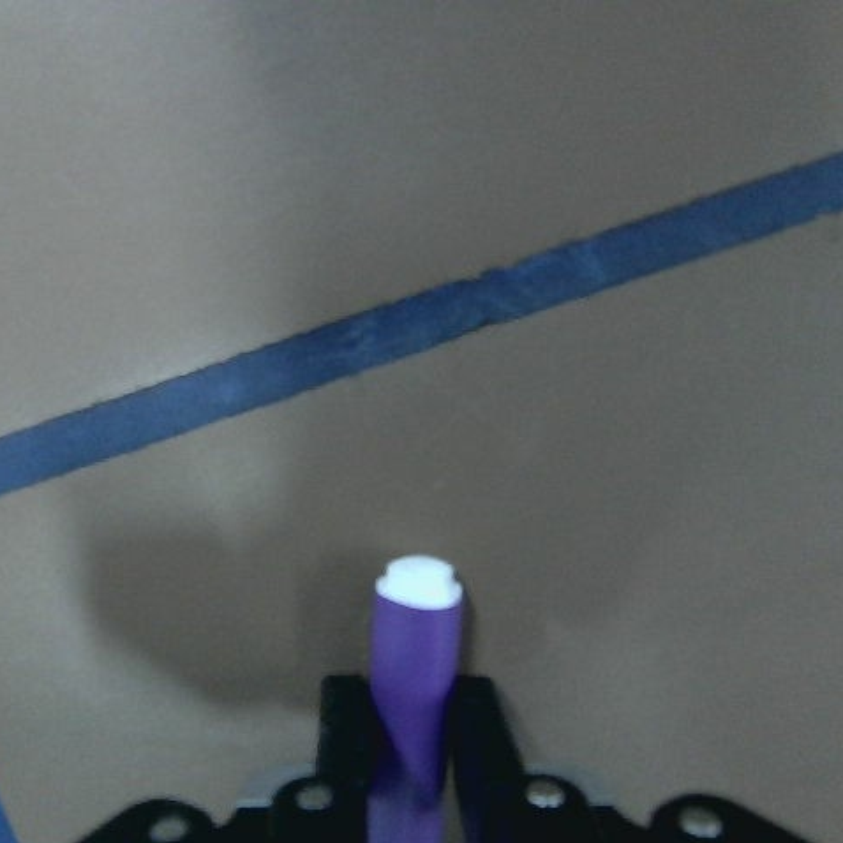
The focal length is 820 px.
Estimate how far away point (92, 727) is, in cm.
15.6
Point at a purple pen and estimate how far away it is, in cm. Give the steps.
Pixel: (417, 612)
Edges: (374, 699), (444, 703)
Size in the image = sqrt((444 - 374)^2 + (703 - 699)^2) = 70 px
Physical size: about 1.3 cm
Distance from the camera = focal length * physical size / size in the image = 820 * 1.3 / 70 = 15.2 cm
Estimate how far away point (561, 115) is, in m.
0.144
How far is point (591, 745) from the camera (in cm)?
15.8
